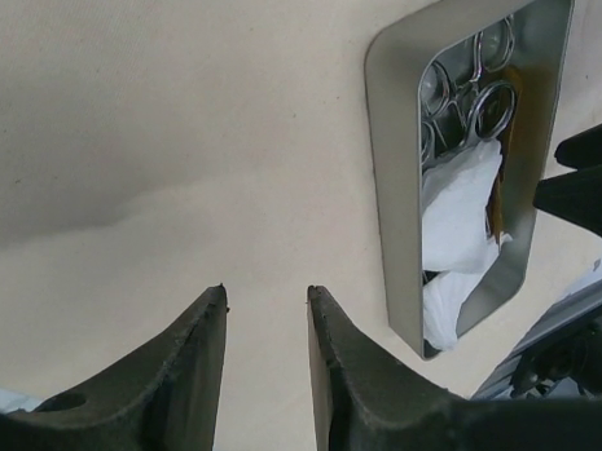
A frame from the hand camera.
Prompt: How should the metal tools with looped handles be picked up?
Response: Carefully, by the looped handles.

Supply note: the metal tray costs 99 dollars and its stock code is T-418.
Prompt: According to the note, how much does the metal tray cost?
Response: The metal tray costs 99 dollars.

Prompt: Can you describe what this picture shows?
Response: Two dark gripper fingers are over a pale surface, with a grey metal tray holding ring-handled metal tools and crumpled white material on the right.

Prompt: Give me the depth of the point at (198, 411). Answer in centimeters.
Response: 10.0 centimetres.

Prompt: From the camera's point of view, is the point at (271, 31) more than 34 centimetres away? Yes or no?
Response: No.

Prompt: Depth to the point at (593, 162), please. Answer in centimeters.
Response: 24.8 centimetres.

Prompt: Work out how far the tin at (398, 153) is from the camera's viewpoint. Answer in centimeters.
Response: 20.5 centimetres.

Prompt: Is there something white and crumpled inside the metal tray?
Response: Yes, there is.

